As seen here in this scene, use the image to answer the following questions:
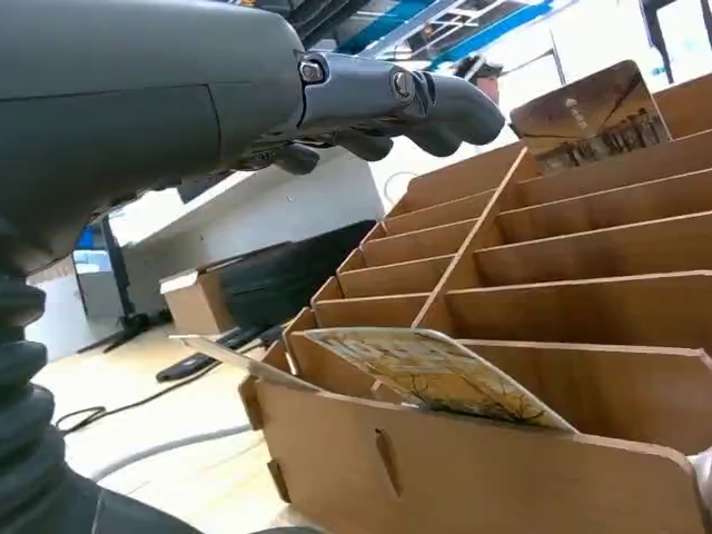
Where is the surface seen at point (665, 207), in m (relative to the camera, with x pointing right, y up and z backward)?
(0.104, 0.020, -0.154)

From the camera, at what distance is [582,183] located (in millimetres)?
195

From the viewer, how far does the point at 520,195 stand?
0.22 metres

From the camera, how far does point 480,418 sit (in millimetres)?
128

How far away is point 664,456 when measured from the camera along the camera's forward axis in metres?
0.09

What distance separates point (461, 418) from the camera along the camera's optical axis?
0.13m

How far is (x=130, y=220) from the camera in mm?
1085

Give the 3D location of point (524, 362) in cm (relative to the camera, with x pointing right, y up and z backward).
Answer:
(4.9, -2.7, -13.5)

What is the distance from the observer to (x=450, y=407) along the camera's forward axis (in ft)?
0.45

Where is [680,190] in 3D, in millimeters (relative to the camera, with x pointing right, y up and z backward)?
(105, 25, -150)

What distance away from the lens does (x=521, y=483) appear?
0.392ft

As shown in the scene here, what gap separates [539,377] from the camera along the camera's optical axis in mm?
133
